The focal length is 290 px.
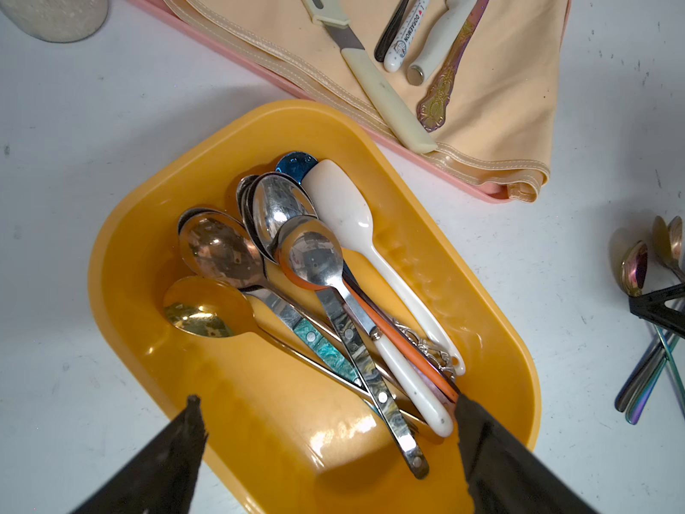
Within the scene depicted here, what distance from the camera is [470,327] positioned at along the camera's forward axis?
0.666ft

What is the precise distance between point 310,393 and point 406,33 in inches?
11.21

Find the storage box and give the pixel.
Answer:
[135, 249]

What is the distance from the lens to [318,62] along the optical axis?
0.231m

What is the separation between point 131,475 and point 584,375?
0.354 m

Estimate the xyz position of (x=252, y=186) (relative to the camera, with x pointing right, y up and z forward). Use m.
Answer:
(-0.058, 0.042, 0.182)

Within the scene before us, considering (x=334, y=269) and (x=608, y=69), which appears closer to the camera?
(x=334, y=269)

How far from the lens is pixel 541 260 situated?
11.10 inches

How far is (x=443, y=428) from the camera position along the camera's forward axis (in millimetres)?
206

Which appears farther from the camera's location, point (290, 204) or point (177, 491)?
point (290, 204)

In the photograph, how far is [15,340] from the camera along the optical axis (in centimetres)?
16.5

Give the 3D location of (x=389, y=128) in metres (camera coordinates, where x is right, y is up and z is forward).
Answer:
(0.039, 0.101, 0.242)

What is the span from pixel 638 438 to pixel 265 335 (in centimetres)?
36.7

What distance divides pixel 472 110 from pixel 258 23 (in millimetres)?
196

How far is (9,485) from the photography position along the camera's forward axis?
15.8cm

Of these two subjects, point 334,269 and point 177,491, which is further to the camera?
point 334,269

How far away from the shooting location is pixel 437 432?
20.7 centimetres

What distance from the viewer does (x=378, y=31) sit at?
253 mm
